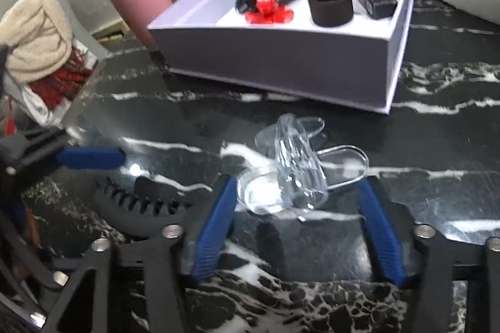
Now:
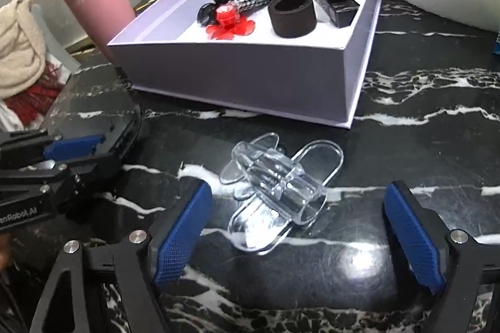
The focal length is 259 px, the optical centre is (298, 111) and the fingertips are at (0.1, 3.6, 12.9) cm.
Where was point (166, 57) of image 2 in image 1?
[206, 41]
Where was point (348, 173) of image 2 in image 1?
[386, 154]
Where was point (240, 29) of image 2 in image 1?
[279, 17]
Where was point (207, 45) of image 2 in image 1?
[248, 30]
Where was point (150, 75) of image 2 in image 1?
[190, 58]
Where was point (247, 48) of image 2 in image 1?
[288, 34]
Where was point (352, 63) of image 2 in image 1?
[391, 52]
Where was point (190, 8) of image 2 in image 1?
out of view
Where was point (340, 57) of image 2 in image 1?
[384, 45]
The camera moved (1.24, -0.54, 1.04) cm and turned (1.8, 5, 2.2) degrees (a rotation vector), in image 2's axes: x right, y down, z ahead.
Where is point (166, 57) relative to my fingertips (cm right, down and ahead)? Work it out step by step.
Match in image 1: (206, 41)
Lens distortion: too large to triangulate
Depth ≈ 16.9 cm
Right of the camera ≈ -9.7 cm
Down from the camera ≈ -4.0 cm
Offset = (right, down, depth) - fingertips = (-9.7, -4.0, 16.9) - (0.1, 3.6, 12.9) = (-9.8, -7.6, 4.0) cm
Between the fingers? no
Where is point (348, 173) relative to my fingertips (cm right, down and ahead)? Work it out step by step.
Match in image 1: (386, 154)
Lens distortion: too large to triangulate
Depth ≈ 13.8 cm
Right of the camera = (x - centre x) · depth / focal length = (348 - 298) · 13.8 / 259 = 2.7 cm
Down from the camera = (y - centre y) · depth / focal length = (173 - 111) · 13.8 / 259 = 3.3 cm
Offset = (right, down, depth) - fingertips = (2.7, 3.3, 13.8) - (0.1, 3.6, 12.9) = (2.6, -0.3, 0.9) cm
Between the fingers? maybe
